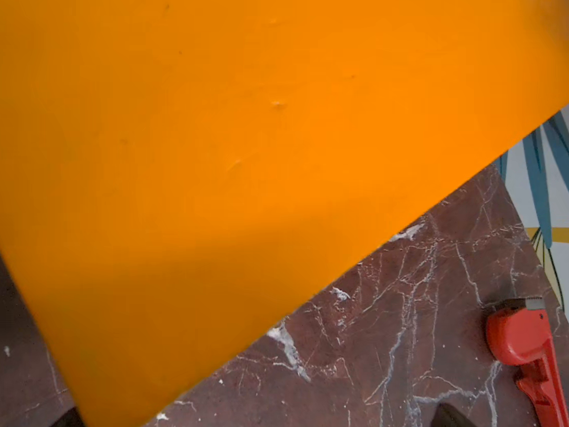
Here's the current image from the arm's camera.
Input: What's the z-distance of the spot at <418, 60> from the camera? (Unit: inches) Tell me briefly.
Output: The camera is separated from the spot at <418, 60> by 6 in.
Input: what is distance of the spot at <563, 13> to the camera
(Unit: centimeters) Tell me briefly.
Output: The spot at <563, 13> appears at a camera distance of 22 cm.
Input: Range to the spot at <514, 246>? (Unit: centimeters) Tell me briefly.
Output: Along the camera's viewing axis, the spot at <514, 246> is 35 cm out.
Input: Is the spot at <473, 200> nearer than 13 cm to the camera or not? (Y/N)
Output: N
